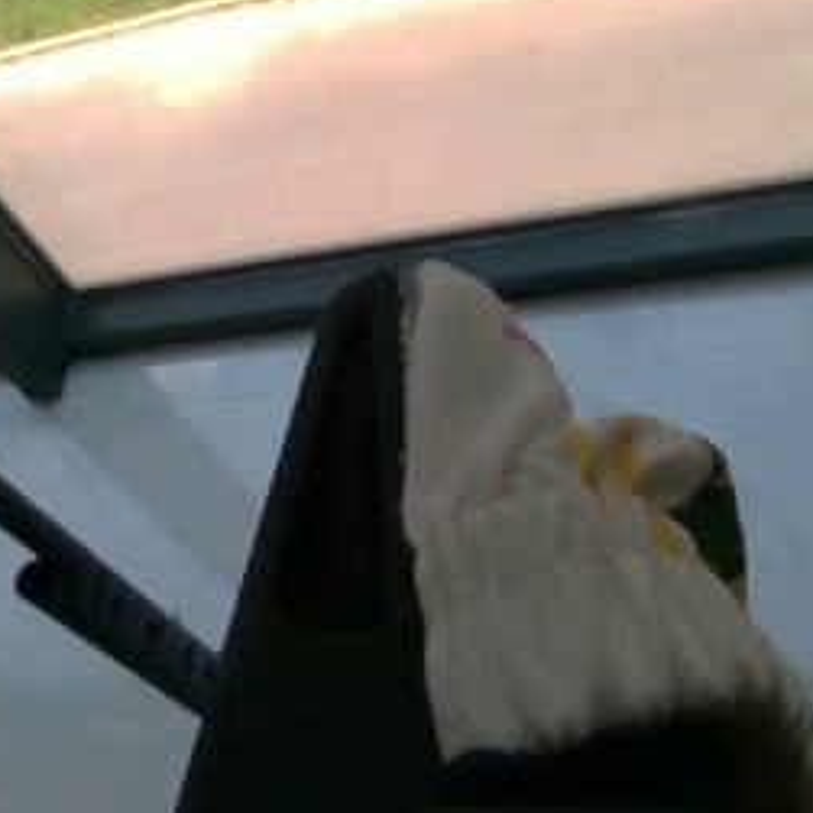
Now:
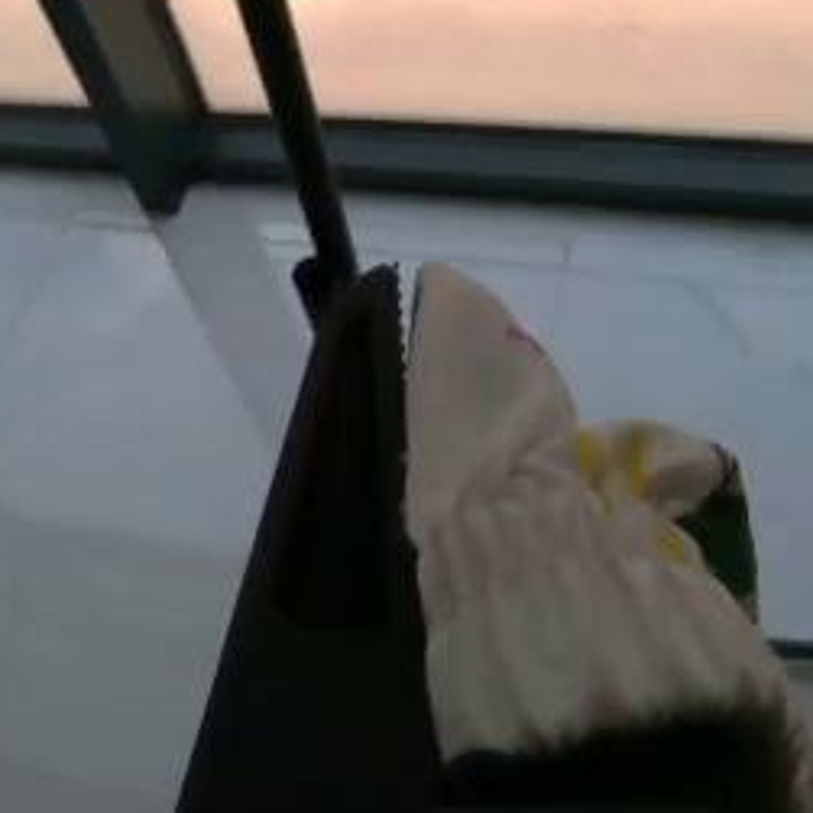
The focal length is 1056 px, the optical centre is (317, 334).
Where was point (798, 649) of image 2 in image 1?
hidden
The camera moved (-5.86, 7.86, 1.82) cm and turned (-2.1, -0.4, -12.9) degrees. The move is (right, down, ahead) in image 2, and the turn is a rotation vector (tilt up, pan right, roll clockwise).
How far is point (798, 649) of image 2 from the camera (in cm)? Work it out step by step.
In image 1: hidden, so can't triangulate
Depth ≈ 78.0 cm
